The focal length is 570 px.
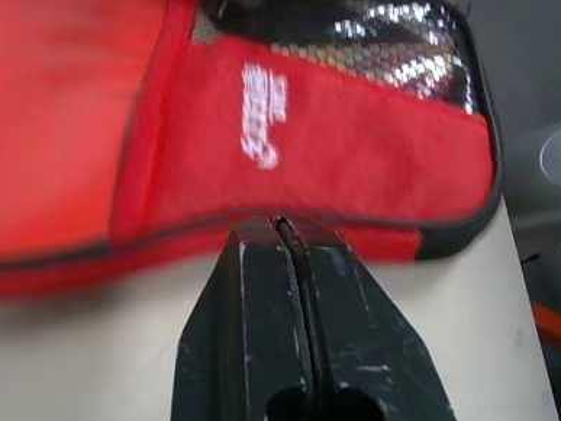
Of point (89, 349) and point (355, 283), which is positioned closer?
point (355, 283)

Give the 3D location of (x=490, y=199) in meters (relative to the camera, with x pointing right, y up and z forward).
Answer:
(0.072, 0.004, 0.203)

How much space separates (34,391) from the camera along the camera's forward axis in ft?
0.527

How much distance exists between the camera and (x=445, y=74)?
0.227 metres

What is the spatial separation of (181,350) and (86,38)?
0.171m

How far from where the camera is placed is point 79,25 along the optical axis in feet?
0.687

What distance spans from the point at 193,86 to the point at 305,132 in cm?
4.2

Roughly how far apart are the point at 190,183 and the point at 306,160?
0.132 feet

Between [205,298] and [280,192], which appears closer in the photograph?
[205,298]

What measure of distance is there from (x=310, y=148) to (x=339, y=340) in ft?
0.444

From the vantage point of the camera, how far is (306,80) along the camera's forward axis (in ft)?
0.683

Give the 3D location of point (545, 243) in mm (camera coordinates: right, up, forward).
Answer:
(196, -23, 444)

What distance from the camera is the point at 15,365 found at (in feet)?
0.532

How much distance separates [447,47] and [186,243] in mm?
136

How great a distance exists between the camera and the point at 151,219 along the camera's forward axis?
171 mm

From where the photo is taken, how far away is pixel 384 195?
0.638 feet

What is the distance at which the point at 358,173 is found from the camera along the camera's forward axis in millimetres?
196

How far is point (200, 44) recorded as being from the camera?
0.691 ft

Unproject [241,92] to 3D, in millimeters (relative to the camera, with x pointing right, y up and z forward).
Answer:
(-13, 41, 199)
